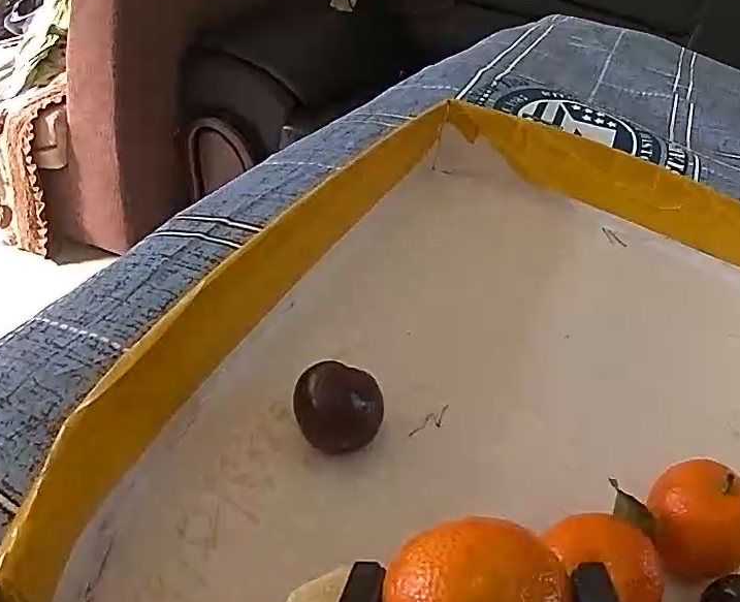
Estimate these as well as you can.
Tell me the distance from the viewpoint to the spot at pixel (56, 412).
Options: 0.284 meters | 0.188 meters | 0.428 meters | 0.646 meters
0.188 meters
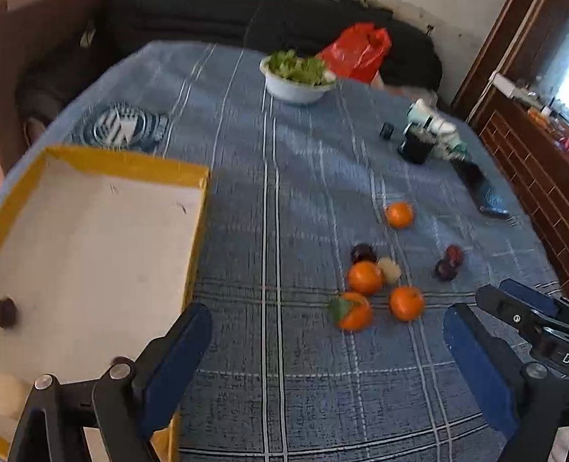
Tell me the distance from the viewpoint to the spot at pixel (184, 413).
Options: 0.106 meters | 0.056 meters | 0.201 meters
0.201 meters
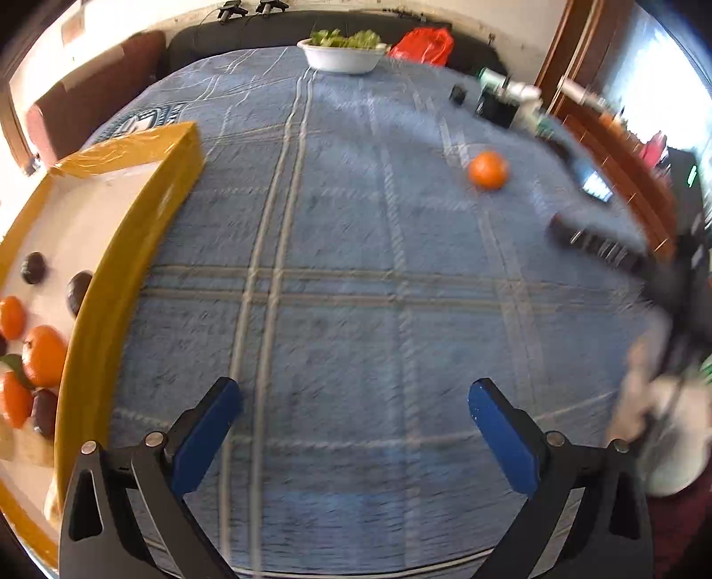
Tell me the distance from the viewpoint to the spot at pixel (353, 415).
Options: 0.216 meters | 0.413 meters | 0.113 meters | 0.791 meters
0.113 meters
